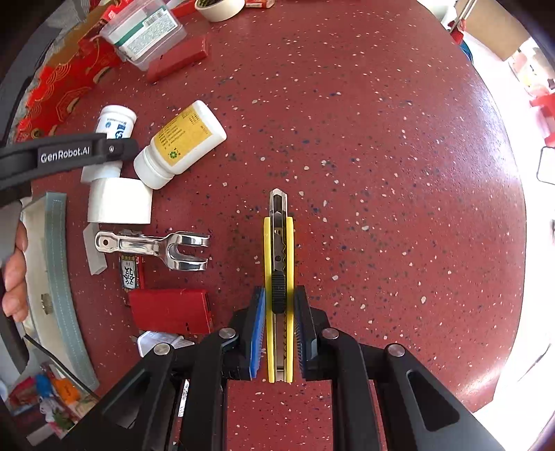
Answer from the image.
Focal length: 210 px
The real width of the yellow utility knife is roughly 0.017 meters.
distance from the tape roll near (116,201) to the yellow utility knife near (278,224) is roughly 0.142 meters
